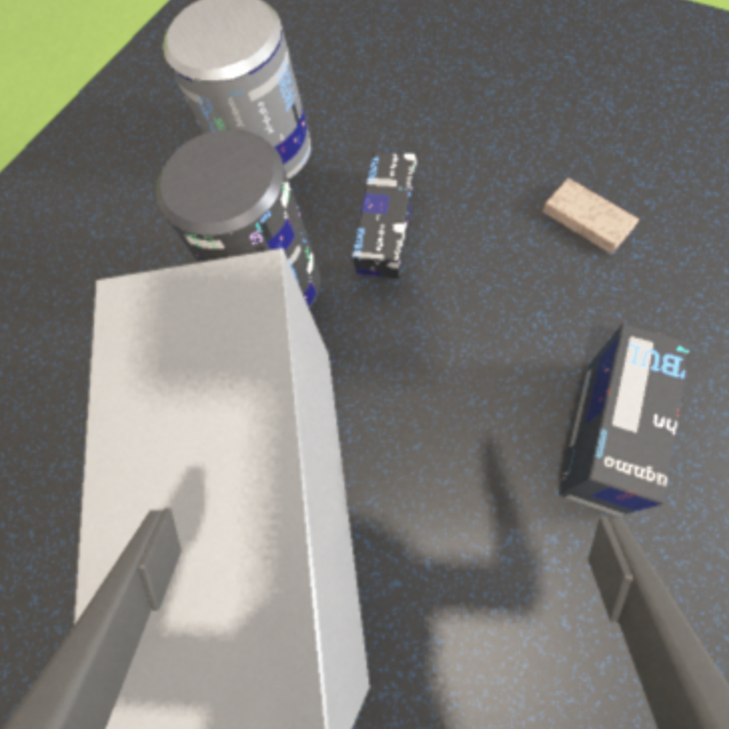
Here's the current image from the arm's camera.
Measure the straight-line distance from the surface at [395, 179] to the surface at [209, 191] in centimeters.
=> 15.2 cm
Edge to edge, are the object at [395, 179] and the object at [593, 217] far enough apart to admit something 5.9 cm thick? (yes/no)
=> yes
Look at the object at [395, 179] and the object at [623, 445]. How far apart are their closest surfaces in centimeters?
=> 13.4 cm
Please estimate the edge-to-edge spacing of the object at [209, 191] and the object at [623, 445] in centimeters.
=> 18.1 cm
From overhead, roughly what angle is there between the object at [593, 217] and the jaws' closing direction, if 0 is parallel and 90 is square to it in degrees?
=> 41 degrees
